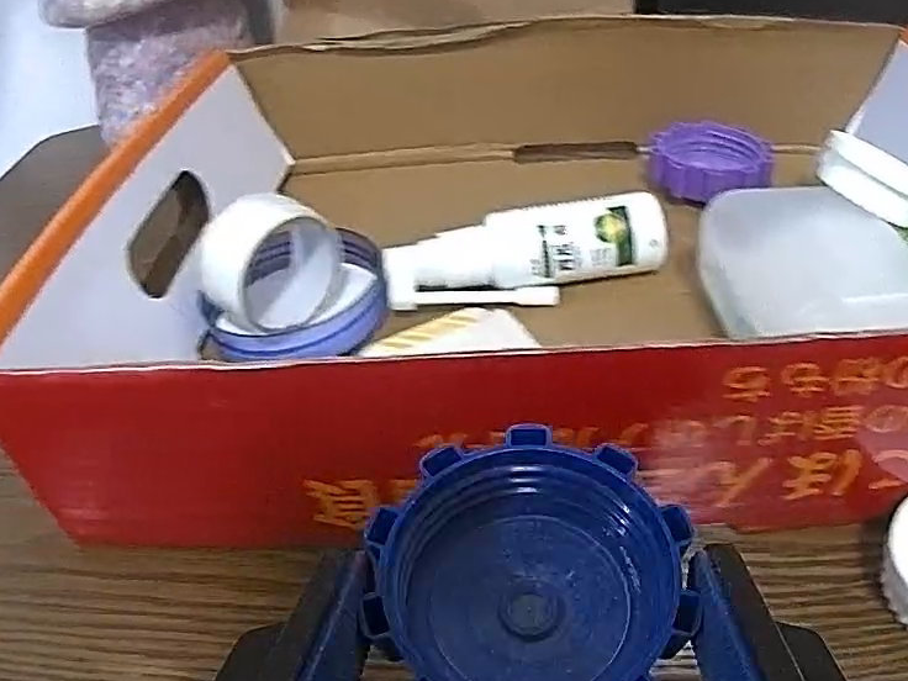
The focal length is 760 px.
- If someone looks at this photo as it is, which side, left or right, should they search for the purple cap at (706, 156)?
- Right
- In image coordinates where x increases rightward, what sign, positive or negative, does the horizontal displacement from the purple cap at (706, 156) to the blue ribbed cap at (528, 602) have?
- Negative
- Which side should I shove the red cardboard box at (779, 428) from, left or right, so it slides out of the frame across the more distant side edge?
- Right
